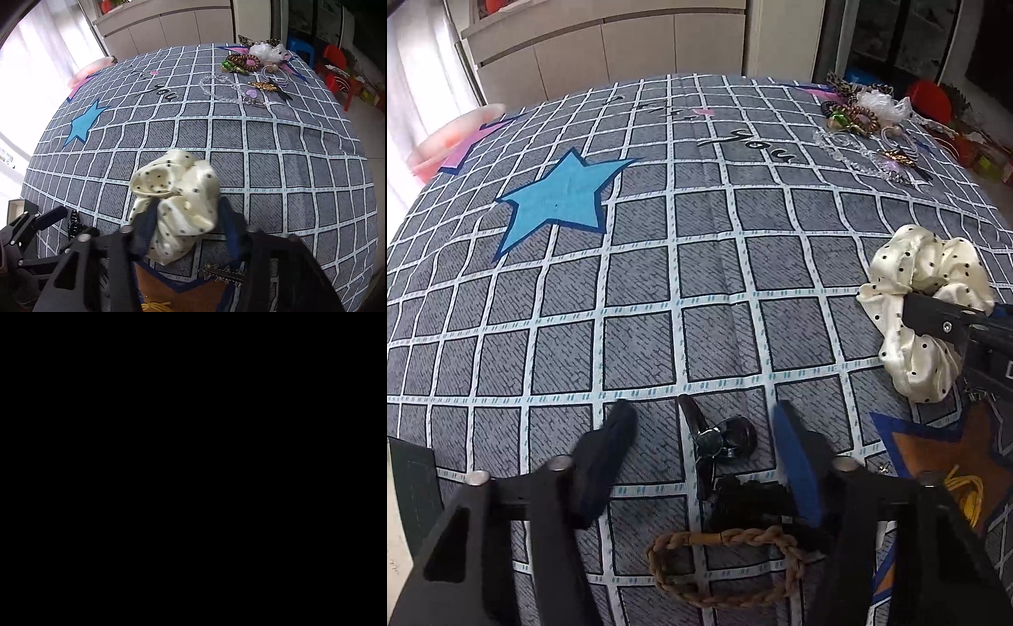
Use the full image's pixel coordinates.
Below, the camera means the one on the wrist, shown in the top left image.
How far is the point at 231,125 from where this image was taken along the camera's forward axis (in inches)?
6.45

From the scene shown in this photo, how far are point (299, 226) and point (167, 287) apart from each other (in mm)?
134

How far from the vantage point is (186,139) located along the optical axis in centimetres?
16.6

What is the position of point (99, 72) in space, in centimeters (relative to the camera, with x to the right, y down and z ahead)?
(-32.4, -33.3, 38.7)

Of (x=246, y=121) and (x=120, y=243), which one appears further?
(x=246, y=121)

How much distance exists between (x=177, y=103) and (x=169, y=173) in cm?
13.7

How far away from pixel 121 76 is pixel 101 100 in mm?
92

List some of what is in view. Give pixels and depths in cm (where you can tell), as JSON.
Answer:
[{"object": "brown star", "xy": [168, 285], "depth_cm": 9.9}, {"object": "scrunchie", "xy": [177, 194], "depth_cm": 9.1}, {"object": "silver clip", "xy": [223, 274], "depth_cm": 9.4}, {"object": "clear bead chain", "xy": [226, 92]}]

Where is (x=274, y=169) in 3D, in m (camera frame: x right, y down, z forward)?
(0.087, 0.006, 0.131)

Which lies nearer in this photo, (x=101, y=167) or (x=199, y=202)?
(x=199, y=202)

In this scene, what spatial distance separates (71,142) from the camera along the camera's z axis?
21.6 centimetres

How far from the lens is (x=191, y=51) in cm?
29.7

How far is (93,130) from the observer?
210 mm

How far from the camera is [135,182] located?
0.10 meters

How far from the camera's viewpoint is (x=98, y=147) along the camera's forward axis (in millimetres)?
191

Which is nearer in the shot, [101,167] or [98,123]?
[101,167]

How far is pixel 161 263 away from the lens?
99 mm

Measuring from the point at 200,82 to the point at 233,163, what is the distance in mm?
152
